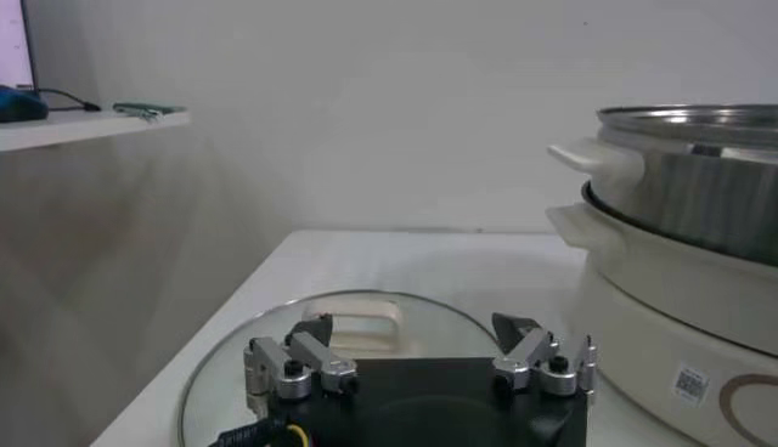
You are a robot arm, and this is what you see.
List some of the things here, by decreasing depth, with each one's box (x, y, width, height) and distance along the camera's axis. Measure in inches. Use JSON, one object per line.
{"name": "glass pot lid", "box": [597, 104, 181, 45], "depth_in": 15.7}
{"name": "glass pot lid", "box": [179, 290, 322, 156], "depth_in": 13.7}
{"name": "white electric cooker", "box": [547, 104, 231, 342], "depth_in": 9.9}
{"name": "stainless steel steamer pot", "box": [548, 104, 230, 162], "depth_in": 9.2}

